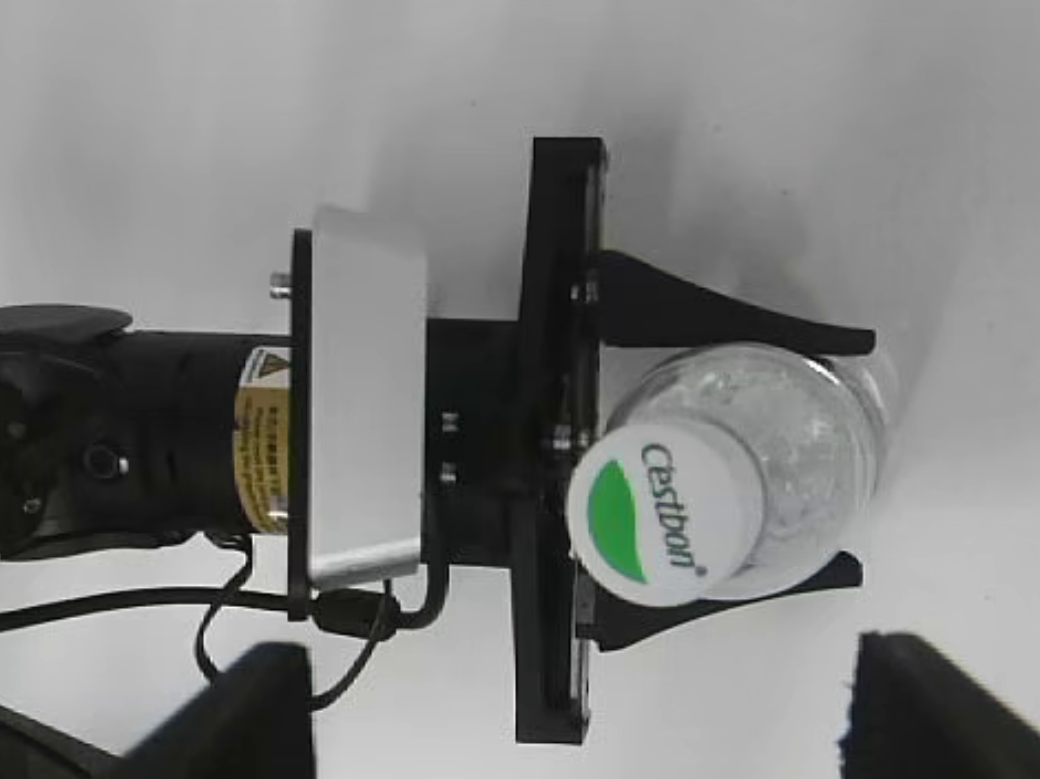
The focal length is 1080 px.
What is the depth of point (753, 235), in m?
0.337
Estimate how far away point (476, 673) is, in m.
0.388
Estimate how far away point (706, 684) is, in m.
0.362
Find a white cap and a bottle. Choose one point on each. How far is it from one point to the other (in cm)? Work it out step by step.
White cap: at (664, 507), depth: about 17.4 cm
Bottle: at (724, 485), depth: about 17.3 cm
Offset across the image: about 1.0 cm
Depth offset = 17.4 - 17.3 = 0.1 cm
Straight-line distance = sqrt(offset across the image^2 + depth offset^2) = sqrt(1.0^2 + 0.1^2) = 1.0 cm
